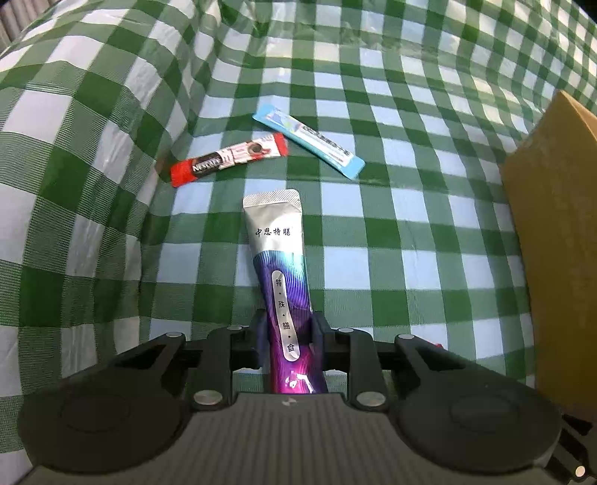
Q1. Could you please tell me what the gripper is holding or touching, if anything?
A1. A purple and silver stick packet

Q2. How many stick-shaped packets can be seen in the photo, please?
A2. Three stick packets

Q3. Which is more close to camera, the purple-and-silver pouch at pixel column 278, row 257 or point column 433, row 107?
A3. The purple-and-silver pouch at pixel column 278, row 257.

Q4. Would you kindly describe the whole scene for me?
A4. A black gripper reaches in from the bottom of the view over a green and white checked cloth, with a shiny purple and silver stick packet between its jaws. Beyond it lie a red stick packet and a light blue one. Part of a brown, cardboard-like object is visible at the right edge.

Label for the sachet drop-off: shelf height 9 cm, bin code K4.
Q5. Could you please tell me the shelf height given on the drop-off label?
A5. The shelf height on the label is 9 cm.

